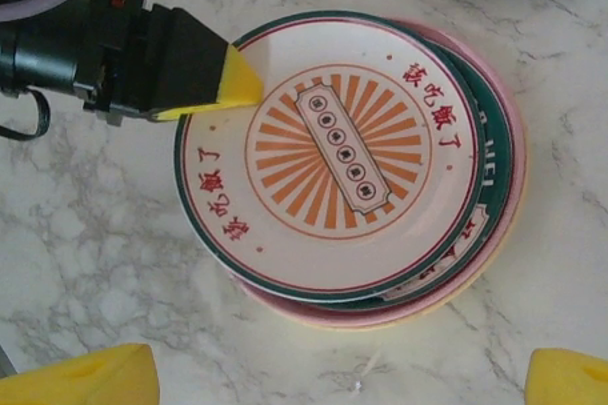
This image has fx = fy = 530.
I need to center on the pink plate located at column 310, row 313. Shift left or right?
left
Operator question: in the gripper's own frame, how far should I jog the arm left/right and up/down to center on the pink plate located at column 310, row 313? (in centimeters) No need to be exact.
2 centimeters left; 12 centimeters down
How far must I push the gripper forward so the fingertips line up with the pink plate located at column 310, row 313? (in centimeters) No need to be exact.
approximately 16 centimeters
